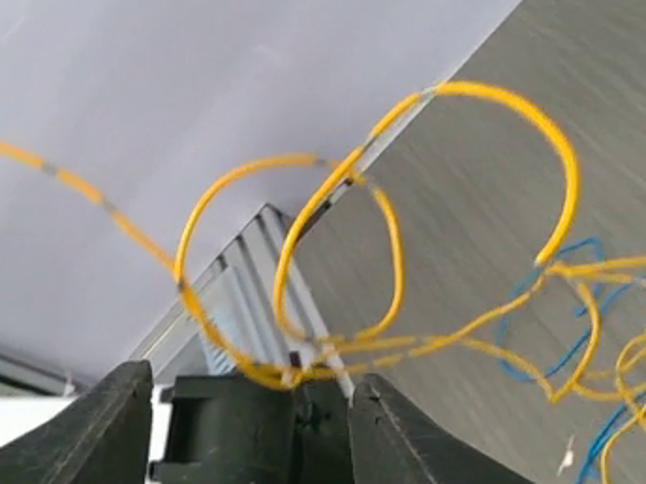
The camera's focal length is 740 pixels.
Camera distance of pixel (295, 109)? 26.5 inches.
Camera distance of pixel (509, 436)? 17.2 inches.
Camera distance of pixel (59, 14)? 22.2 inches.
